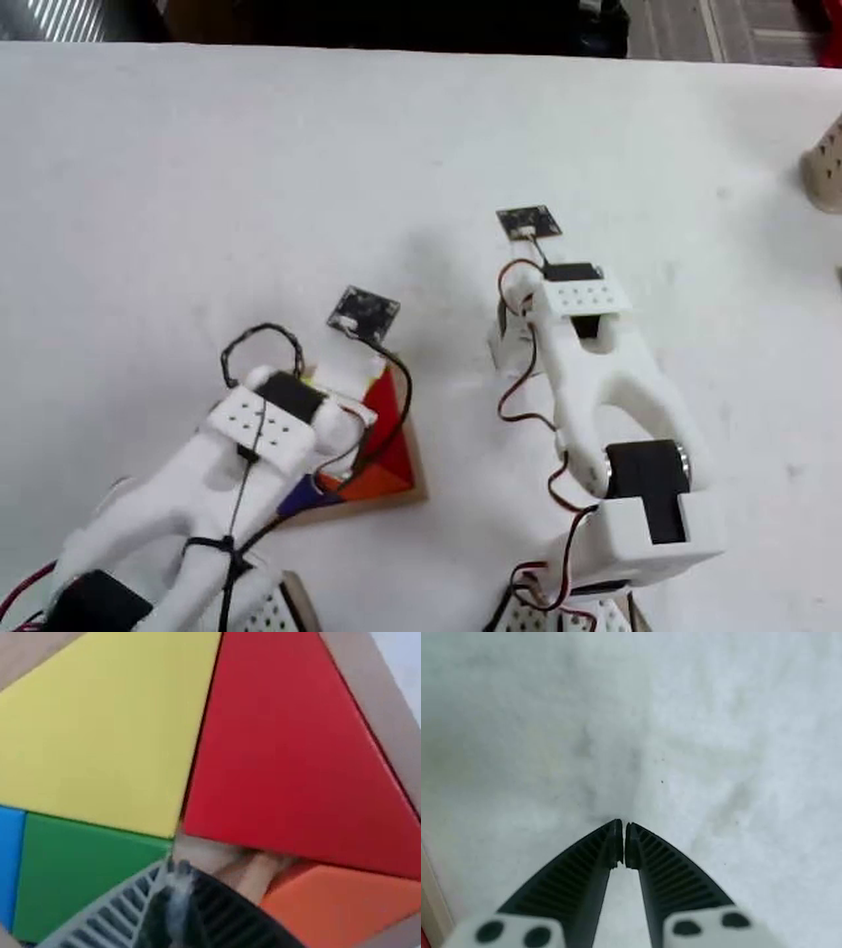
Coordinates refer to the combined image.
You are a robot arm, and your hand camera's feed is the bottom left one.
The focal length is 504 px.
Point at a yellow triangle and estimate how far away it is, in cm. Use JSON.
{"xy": [87, 721], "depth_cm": 11.4}
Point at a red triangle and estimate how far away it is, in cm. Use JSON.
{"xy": [287, 741], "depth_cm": 11.6}
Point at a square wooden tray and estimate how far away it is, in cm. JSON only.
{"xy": [352, 637], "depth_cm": 11.1}
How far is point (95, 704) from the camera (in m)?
0.11
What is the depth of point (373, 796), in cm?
12.1
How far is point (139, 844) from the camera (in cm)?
12.2
